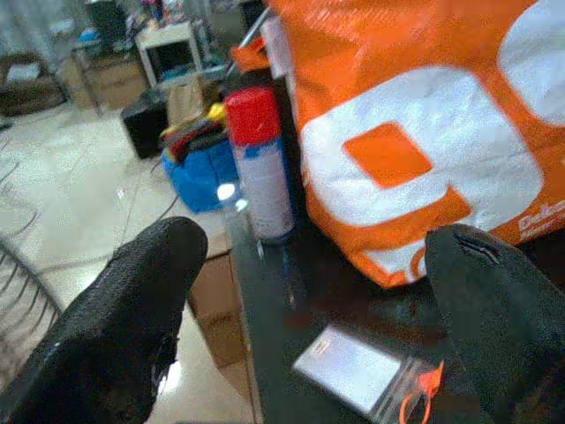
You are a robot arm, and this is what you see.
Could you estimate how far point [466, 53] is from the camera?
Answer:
0.260 metres
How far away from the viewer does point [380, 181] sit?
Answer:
0.312 metres
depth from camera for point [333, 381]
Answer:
0.297 metres
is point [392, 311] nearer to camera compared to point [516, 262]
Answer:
no
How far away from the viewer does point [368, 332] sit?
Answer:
0.337 metres
